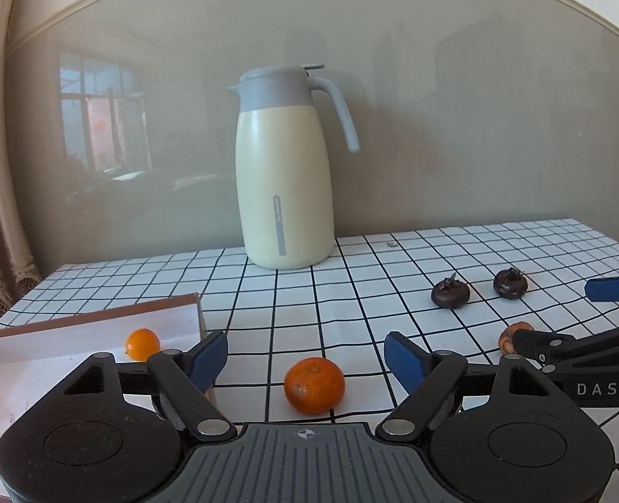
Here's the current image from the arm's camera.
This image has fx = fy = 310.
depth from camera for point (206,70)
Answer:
44.7 centimetres
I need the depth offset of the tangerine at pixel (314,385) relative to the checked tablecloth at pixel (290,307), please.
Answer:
-15.1 centimetres
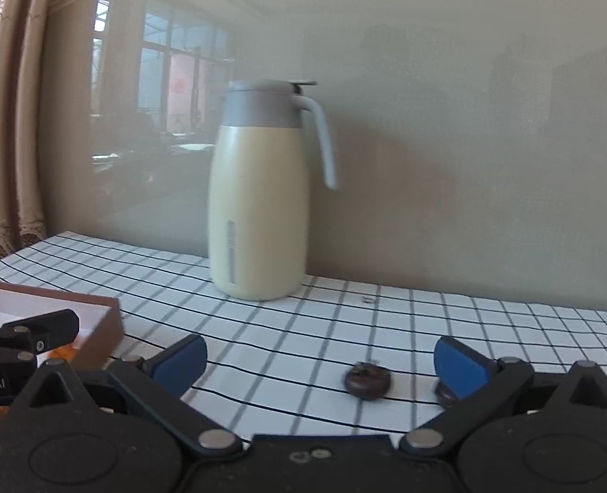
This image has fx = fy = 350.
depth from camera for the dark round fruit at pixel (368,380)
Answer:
28.2 centimetres
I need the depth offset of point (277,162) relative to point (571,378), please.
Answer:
33.4 centimetres
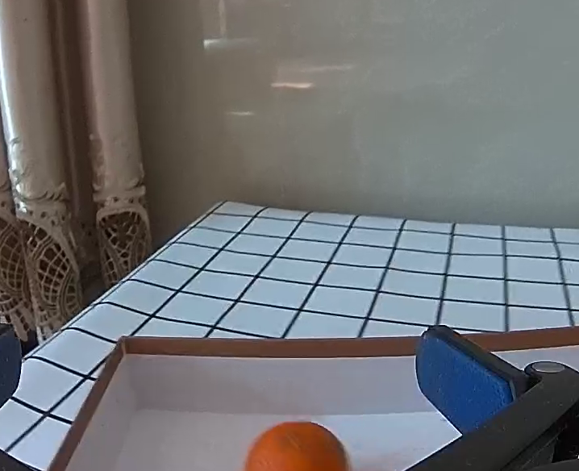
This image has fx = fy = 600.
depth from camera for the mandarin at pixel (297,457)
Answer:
23.3 centimetres
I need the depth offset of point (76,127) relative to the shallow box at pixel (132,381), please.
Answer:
27.9 centimetres
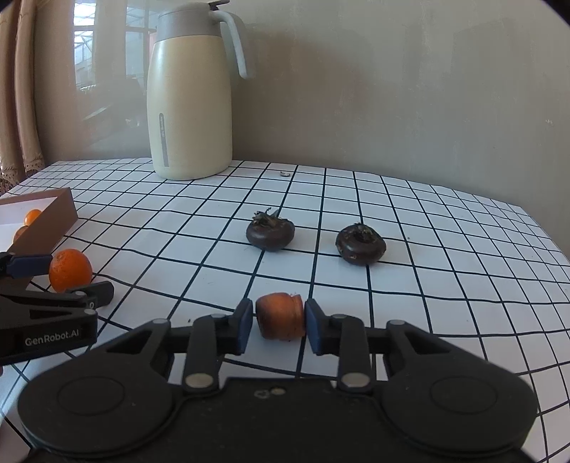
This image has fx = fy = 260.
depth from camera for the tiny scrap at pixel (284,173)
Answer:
39.9 centimetres
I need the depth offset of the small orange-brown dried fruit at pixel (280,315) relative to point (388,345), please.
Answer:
5.1 centimetres
